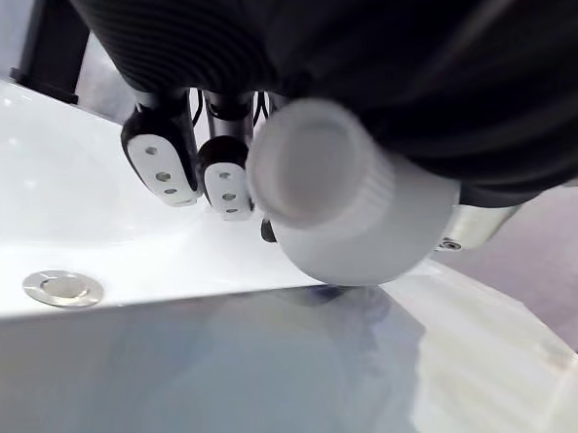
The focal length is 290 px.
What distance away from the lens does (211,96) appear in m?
0.095

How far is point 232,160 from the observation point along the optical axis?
0.104 meters

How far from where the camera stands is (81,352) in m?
0.142

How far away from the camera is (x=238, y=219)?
0.134 meters

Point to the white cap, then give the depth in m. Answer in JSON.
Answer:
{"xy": [337, 188], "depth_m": 0.067}

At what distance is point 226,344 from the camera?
17.2 centimetres

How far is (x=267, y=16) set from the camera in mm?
54

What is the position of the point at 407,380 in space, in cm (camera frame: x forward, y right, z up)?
(17.7, 7.3, -10.1)

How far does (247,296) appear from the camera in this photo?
0.234 m

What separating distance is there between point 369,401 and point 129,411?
11.6 centimetres

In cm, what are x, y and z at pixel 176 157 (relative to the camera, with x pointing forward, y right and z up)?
(10.5, -3.9, 2.1)

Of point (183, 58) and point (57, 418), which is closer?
point (183, 58)

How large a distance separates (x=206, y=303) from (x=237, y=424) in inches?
3.79

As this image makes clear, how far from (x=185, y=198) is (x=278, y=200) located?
0.222ft

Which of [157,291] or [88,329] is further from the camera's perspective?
[157,291]

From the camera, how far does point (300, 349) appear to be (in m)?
0.187
